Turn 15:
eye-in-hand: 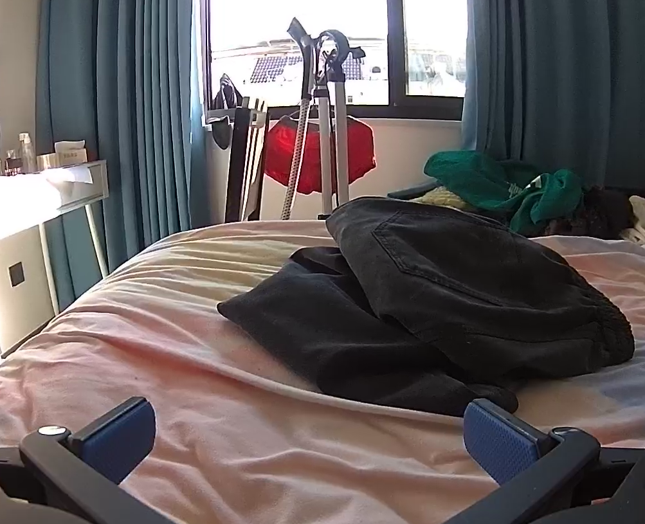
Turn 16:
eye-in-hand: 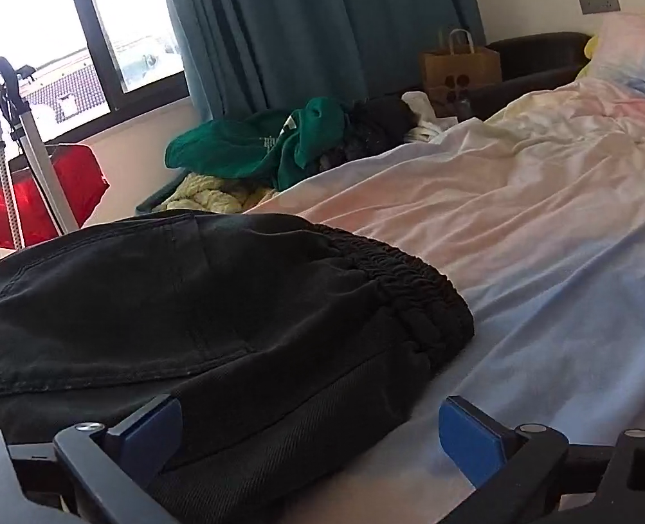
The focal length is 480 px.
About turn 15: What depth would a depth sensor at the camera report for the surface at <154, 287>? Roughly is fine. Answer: 0.6 meters
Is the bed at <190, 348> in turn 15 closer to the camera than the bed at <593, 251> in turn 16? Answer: no
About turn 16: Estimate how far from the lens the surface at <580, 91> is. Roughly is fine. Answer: 0.8 meters
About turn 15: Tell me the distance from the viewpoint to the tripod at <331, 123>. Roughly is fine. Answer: 1.5 meters
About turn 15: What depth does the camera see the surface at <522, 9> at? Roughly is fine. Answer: 1.6 meters
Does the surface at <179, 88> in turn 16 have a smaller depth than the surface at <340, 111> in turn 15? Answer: no
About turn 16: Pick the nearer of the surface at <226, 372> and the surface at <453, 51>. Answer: the surface at <226, 372>
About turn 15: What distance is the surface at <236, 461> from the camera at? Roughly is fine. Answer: 0.3 meters
